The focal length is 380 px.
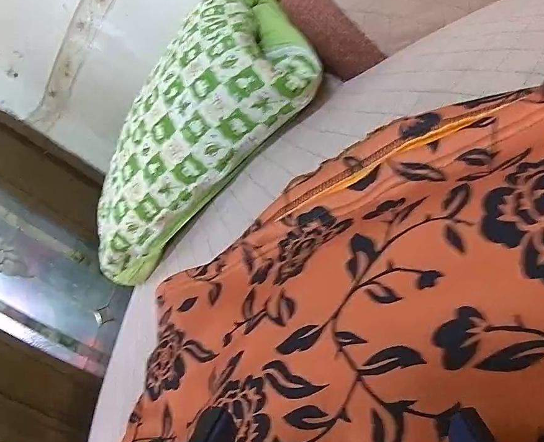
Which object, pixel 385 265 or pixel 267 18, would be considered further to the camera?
pixel 267 18

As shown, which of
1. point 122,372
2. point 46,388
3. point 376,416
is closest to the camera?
point 376,416

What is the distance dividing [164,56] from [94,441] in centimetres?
65.7

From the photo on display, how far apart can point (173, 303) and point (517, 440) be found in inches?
12.51

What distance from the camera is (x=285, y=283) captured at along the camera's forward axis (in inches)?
9.51

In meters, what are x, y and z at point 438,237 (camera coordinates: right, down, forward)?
(0.080, 0.006, 0.172)

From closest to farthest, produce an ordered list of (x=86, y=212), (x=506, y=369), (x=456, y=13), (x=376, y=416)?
(x=506, y=369)
(x=376, y=416)
(x=456, y=13)
(x=86, y=212)

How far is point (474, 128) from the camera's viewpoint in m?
0.20

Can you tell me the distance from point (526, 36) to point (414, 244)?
10.27 inches

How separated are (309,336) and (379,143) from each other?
0.14 metres

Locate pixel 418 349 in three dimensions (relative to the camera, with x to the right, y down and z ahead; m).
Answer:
(0.060, 0.052, 0.142)

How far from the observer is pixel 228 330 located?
0.28 metres

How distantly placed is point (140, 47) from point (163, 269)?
0.66 metres

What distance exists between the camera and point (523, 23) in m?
0.28

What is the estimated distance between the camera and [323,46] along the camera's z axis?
1.741ft

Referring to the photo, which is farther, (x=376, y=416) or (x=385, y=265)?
(x=385, y=265)

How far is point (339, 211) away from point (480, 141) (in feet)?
0.35

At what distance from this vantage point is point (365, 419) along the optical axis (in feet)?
0.45

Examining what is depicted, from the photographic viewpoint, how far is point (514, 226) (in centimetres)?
14.3

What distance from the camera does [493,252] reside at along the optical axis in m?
0.14

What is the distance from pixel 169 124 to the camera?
0.54 metres

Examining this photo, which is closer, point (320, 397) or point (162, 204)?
point (320, 397)

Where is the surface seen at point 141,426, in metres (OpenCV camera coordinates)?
(-0.123, 0.172, 0.290)
